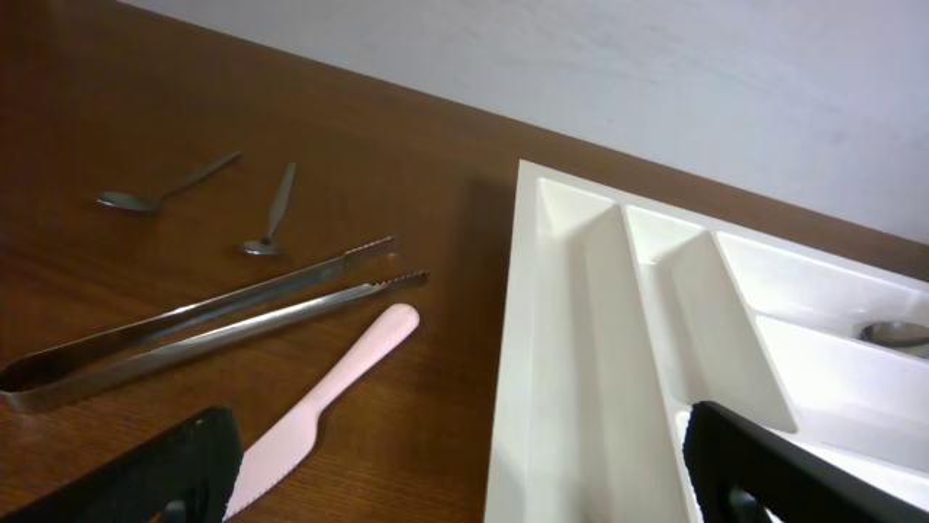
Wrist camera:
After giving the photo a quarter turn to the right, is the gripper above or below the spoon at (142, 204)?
below
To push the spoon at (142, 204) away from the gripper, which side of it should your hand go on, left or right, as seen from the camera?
right
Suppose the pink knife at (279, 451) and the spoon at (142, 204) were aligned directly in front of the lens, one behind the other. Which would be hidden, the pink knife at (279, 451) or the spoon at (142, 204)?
the spoon
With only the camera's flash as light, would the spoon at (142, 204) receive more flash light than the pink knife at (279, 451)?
no
